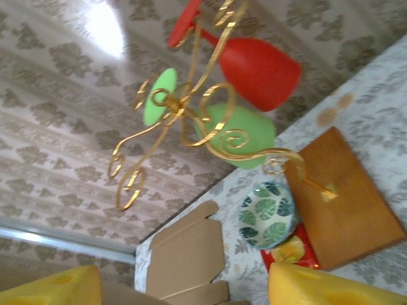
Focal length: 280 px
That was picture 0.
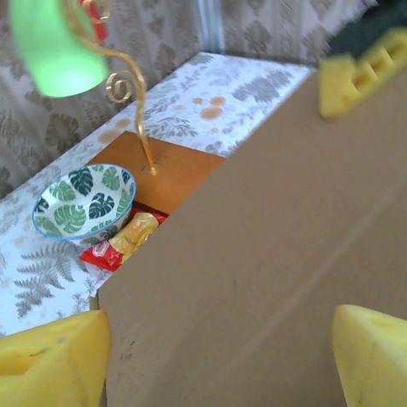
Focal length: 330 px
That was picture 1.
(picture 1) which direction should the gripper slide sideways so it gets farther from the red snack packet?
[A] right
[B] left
A
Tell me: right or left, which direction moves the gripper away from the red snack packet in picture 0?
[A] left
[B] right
A
